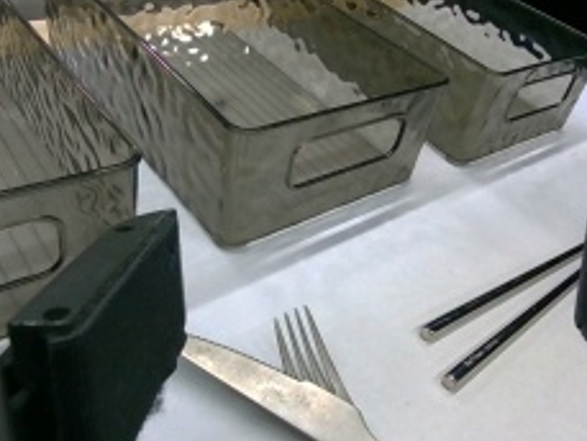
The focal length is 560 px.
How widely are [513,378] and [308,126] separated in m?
0.158

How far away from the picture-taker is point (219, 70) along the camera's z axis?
442 mm

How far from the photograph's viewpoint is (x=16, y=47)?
0.325m

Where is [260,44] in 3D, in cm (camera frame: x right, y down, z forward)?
(-2.8, -14.9, 47.2)

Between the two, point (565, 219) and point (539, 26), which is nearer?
point (565, 219)

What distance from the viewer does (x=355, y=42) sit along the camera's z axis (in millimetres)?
379

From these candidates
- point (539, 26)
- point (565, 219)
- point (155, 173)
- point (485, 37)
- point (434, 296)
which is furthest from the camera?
point (485, 37)

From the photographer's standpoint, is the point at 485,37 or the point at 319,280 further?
the point at 485,37

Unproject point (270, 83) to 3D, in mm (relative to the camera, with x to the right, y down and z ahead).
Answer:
(-18, -109, 440)

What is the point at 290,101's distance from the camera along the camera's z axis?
1.392 feet

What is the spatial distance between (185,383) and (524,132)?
1.060ft

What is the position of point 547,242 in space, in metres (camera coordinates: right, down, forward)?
(0.164, 0.014, 0.347)

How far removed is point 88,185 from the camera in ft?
0.702

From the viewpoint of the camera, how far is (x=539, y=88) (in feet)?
1.291

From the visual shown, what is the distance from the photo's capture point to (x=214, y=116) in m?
0.257

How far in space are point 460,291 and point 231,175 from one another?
0.140 m

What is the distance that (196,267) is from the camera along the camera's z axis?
286 mm

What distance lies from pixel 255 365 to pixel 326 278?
0.075 metres

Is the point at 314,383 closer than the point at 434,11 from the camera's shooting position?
Yes

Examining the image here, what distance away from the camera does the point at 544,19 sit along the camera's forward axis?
0.460m

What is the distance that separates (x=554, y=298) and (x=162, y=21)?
0.373 meters

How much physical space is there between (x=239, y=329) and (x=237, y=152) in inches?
3.22

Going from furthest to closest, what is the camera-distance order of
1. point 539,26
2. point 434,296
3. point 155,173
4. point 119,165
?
point 539,26
point 155,173
point 434,296
point 119,165
